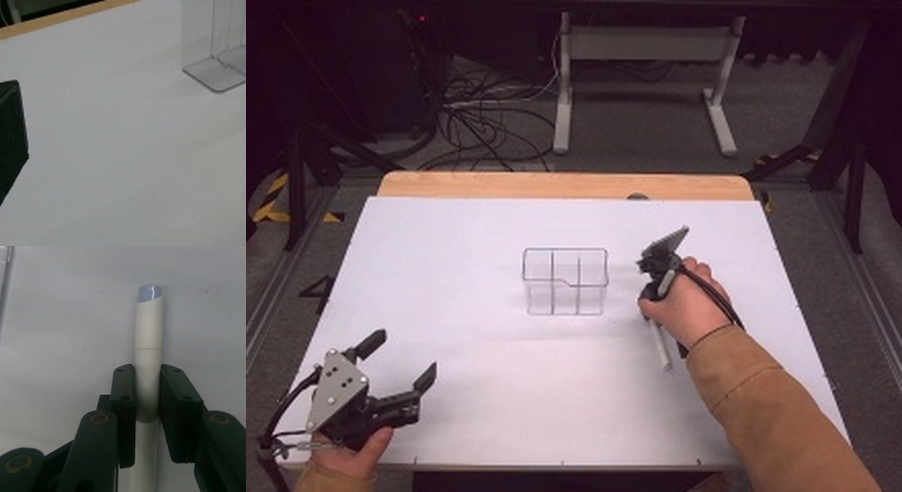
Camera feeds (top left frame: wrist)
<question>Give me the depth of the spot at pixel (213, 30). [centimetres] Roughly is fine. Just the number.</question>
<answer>28</answer>
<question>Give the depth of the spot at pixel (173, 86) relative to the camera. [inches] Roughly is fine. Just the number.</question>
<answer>13</answer>
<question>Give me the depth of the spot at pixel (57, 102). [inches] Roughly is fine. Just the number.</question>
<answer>13</answer>
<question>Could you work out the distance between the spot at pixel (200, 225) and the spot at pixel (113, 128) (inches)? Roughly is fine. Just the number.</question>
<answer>5</answer>
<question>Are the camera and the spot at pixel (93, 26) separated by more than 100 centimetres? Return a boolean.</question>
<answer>false</answer>
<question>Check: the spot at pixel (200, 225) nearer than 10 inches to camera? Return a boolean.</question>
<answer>true</answer>
